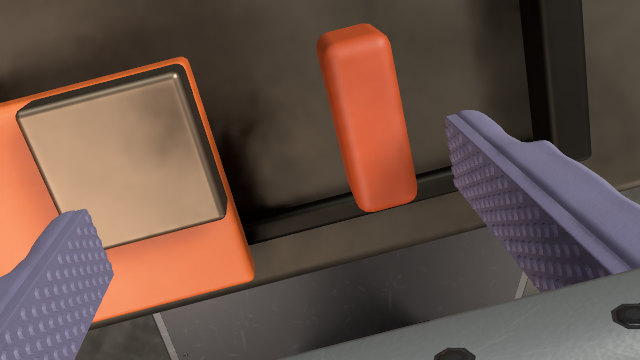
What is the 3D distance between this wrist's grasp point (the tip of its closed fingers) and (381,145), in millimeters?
39

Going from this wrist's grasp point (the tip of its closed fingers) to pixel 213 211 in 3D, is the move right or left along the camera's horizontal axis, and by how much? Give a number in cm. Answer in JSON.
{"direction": "left", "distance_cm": 2.7}

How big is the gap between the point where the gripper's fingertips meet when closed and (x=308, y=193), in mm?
91

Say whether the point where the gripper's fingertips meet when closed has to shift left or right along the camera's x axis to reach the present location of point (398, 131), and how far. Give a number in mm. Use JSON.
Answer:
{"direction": "right", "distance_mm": 39}

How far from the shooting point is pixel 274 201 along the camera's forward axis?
10.84 inches

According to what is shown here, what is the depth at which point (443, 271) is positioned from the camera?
92.3cm

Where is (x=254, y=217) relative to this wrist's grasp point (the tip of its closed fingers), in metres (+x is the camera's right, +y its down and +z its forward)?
(-0.016, 0.012, 0.088)

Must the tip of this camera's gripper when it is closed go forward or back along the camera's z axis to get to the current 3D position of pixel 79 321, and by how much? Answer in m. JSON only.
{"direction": "back", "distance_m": 0.027}

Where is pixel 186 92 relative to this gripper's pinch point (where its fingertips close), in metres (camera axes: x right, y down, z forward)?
(-0.034, -0.036, 0.028)

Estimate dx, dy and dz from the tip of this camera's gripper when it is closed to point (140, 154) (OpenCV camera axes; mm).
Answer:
(-51, -14, 32)

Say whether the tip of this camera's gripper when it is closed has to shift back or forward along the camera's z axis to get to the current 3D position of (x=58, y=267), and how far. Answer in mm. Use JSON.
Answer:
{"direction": "back", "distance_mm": 31}

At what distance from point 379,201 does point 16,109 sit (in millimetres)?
140

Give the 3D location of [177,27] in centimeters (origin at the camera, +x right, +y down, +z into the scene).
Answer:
(-5.8, -6.2, 24.3)

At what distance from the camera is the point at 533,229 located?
12.2cm

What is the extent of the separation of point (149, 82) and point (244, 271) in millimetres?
93

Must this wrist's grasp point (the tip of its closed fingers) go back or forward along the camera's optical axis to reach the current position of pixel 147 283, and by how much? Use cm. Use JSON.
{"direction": "forward", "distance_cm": 7.2}

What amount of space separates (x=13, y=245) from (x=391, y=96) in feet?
0.544

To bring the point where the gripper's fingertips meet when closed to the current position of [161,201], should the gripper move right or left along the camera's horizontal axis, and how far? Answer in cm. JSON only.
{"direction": "left", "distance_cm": 4.6}

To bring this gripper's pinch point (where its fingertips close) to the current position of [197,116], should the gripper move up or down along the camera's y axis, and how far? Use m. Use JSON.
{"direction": "up", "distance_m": 0.029}

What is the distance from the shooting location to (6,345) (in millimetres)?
123
